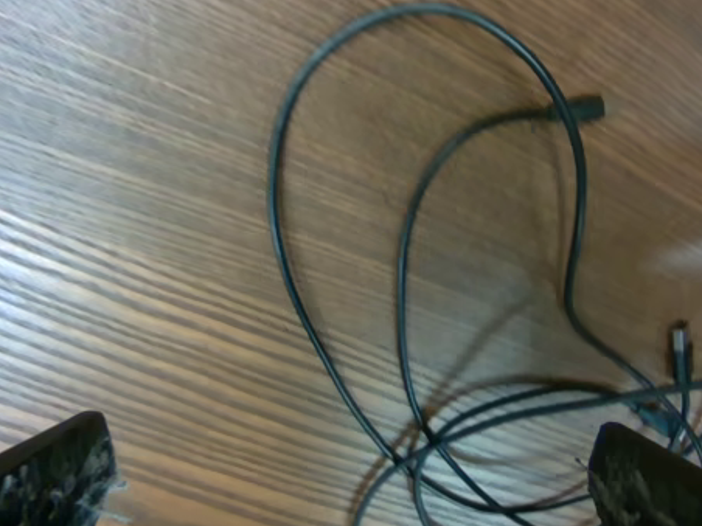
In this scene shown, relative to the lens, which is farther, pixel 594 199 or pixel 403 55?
pixel 594 199

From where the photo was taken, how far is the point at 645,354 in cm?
25.5

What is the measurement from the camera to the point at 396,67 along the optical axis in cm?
18.3

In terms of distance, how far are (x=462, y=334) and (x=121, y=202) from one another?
15.3 centimetres

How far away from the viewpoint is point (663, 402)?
263 millimetres

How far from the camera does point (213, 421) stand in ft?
0.745

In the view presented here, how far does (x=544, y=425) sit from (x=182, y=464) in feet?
0.597

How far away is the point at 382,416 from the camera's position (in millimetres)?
242

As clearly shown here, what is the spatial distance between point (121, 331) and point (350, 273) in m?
0.095

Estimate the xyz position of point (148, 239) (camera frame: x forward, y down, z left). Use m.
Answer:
(0.192, -0.009, 0.077)

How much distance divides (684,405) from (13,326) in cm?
32.7

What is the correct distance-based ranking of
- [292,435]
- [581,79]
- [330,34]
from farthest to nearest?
[292,435], [581,79], [330,34]

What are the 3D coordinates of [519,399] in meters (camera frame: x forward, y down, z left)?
(0.251, 0.069, -0.085)

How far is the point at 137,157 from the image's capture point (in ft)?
0.592

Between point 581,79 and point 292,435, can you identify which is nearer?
point 581,79

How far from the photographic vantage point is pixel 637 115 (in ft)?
0.674

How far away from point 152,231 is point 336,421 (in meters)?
0.120

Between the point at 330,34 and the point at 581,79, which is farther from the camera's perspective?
the point at 581,79

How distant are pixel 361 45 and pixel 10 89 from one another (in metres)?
0.118

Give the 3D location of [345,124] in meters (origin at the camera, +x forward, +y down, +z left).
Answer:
(0.188, -0.051, 0.002)

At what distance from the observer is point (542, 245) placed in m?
0.221

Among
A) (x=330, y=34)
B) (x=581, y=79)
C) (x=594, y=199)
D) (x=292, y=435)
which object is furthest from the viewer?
(x=292, y=435)

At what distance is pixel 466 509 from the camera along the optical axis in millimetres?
276
